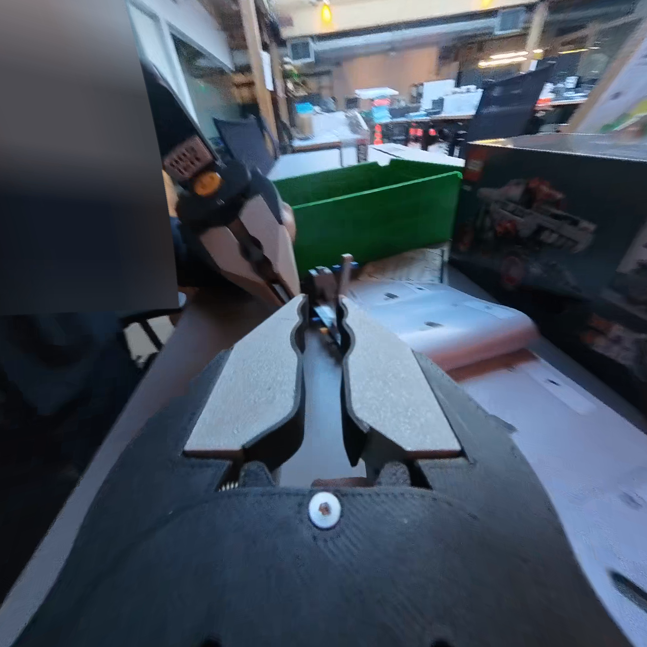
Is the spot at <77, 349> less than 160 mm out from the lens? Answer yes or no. no
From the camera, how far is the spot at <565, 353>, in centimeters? ~23.0 cm
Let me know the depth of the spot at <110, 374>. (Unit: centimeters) ~30.6 cm
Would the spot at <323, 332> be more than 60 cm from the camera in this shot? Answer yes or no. no
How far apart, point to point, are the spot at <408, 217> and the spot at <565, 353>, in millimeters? ~249 mm
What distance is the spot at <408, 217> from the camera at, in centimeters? ~38.5 cm
